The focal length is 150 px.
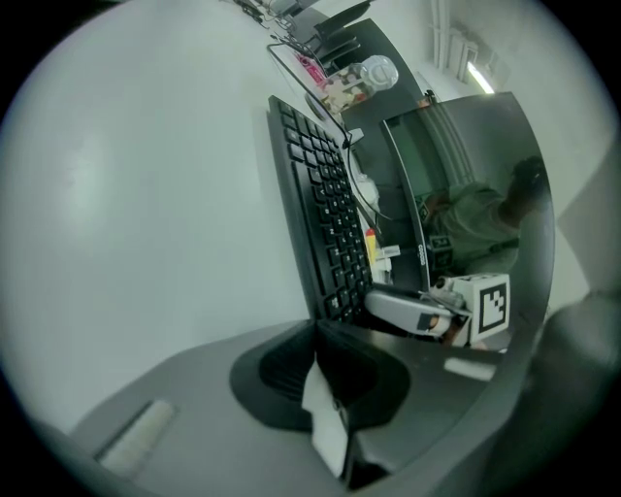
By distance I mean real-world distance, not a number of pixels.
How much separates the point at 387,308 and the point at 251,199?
6.34 inches

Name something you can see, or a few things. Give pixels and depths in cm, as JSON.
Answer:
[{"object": "keyboard", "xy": [320, 215], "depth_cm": 12.3}]

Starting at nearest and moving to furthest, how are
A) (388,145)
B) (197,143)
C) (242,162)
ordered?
(197,143) < (242,162) < (388,145)

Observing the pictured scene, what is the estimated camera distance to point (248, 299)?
0.076m

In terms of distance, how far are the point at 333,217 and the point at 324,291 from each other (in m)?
0.070

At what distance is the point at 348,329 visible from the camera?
0.285 ft

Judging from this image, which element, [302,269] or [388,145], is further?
[388,145]

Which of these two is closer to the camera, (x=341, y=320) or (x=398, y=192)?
(x=341, y=320)

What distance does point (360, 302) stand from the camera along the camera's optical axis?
15.0cm

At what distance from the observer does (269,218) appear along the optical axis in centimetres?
9.9

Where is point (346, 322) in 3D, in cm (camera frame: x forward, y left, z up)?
(12.8, -3.2, -7.1)

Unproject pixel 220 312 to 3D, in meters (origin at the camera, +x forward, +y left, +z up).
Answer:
(0.062, 0.046, -0.032)

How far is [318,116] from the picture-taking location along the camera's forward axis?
0.240 m

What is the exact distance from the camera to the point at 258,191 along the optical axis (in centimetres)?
9.5

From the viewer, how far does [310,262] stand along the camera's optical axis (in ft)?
0.357

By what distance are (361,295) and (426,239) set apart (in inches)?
8.70

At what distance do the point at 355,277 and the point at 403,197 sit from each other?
257mm

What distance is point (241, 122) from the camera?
0.089 m
